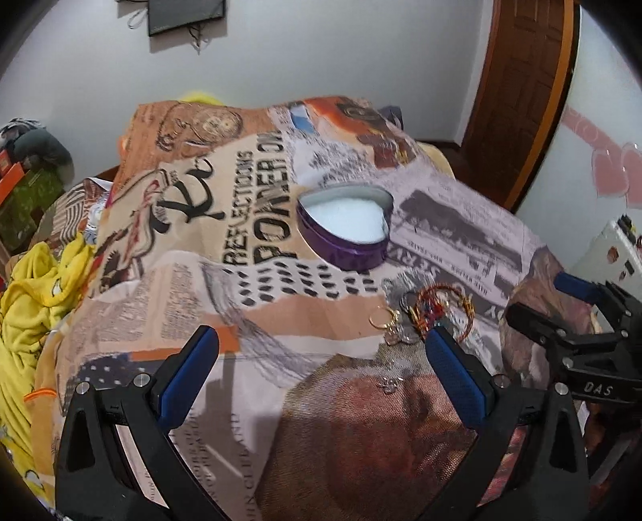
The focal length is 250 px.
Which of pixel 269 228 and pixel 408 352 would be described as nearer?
pixel 408 352

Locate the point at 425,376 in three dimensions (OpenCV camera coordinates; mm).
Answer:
(72, 82, 146)

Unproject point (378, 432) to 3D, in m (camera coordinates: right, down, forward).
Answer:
(0.033, 0.102, 0.115)

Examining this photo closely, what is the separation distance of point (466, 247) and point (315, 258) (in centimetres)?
16.3

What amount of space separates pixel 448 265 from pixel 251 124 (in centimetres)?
52.7

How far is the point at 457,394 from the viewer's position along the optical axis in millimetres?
72

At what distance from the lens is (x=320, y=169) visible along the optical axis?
0.31m

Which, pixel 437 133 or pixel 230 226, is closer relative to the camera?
pixel 230 226

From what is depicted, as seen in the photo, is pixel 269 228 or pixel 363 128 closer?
pixel 269 228

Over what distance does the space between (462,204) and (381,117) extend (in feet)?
1.64

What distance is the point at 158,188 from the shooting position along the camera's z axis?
0.36 m

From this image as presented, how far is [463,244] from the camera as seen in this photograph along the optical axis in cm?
23.8

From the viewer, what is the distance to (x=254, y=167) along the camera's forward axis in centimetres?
31.3

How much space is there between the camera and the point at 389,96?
1.37 m

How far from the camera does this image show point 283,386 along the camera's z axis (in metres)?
0.12

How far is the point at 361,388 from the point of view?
0.14m

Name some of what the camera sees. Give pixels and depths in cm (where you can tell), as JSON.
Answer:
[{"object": "bedspread", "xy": [241, 281], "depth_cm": 19.5}, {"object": "wooden door", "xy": [518, 92]}, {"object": "purple heart-shaped tin", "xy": [346, 231], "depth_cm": 22.5}, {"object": "gold ring", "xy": [380, 317]}]

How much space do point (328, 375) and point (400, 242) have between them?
0.517ft
